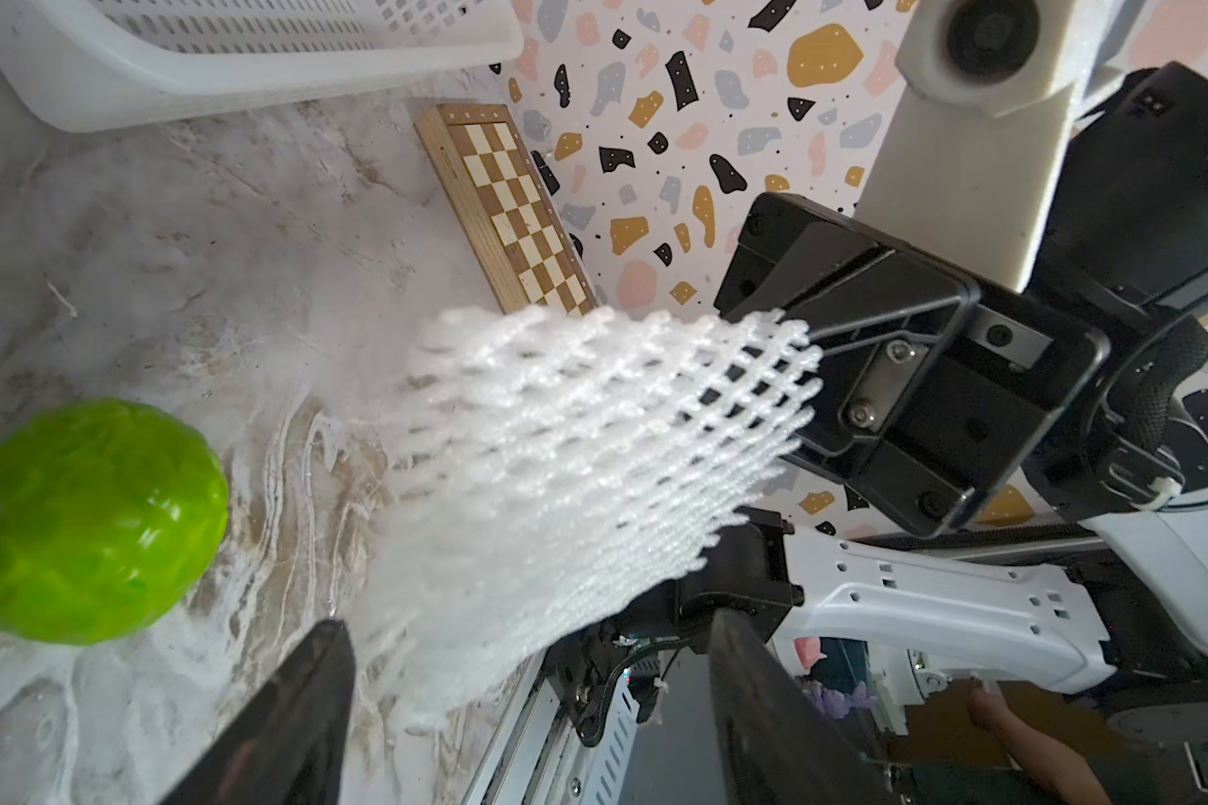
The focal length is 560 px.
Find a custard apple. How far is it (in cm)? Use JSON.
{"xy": [89, 521], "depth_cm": 16.1}
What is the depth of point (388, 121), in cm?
43.5
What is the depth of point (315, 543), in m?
0.282
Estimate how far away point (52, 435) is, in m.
0.175
